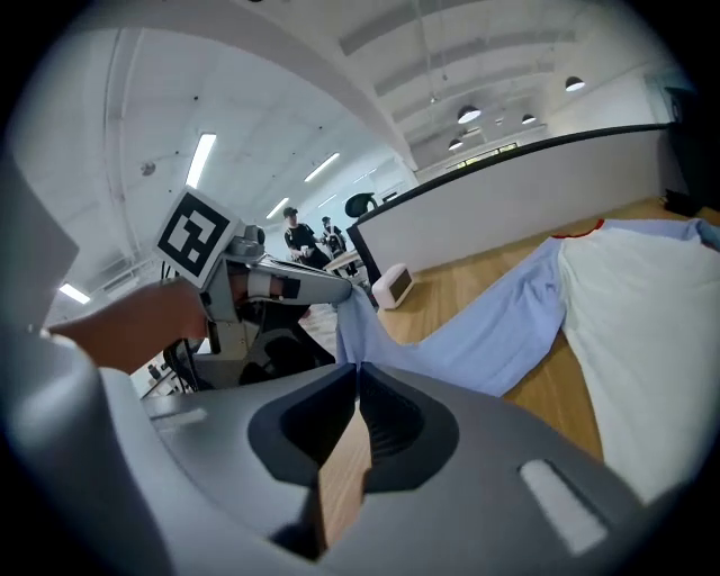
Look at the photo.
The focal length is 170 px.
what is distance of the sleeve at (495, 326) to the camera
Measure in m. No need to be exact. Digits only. 0.2
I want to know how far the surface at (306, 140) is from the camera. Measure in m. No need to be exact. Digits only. 3.5
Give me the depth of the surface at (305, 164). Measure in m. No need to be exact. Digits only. 4.5
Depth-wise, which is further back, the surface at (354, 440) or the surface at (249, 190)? surface at (249, 190)
